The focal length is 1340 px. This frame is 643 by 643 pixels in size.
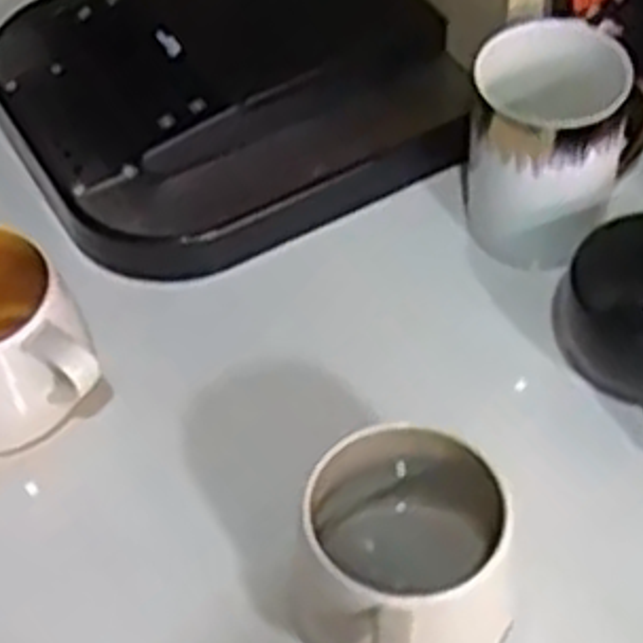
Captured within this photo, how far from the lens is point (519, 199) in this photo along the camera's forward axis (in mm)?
629

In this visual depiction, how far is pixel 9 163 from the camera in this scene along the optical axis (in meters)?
0.721

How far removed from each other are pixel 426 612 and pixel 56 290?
21.8 centimetres

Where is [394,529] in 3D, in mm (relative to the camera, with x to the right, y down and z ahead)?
(31, 89, 573)

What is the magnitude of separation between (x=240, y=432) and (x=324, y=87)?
19.7 centimetres

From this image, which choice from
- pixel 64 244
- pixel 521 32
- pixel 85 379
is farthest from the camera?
pixel 64 244

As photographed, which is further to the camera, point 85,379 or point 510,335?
point 510,335

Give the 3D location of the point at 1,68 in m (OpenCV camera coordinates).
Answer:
(-0.178, -0.140, 0.743)

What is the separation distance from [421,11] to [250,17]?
89mm

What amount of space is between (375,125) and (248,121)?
0.081 meters

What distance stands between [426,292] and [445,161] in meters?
0.076

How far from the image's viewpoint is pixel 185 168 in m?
0.684

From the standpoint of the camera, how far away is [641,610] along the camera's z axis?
591 mm

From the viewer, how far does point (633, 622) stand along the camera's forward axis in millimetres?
591

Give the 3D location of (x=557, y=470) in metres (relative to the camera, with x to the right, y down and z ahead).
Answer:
(0.110, 0.070, 0.628)

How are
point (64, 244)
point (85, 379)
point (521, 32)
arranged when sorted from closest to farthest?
1. point (85, 379)
2. point (521, 32)
3. point (64, 244)

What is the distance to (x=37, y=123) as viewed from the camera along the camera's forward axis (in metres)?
0.719

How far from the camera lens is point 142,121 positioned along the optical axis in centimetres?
68.6

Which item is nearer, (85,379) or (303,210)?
(85,379)

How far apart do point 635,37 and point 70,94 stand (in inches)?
11.76

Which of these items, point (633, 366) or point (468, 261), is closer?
point (633, 366)

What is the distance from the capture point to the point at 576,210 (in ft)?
2.111

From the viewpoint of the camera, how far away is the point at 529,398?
2.117 ft
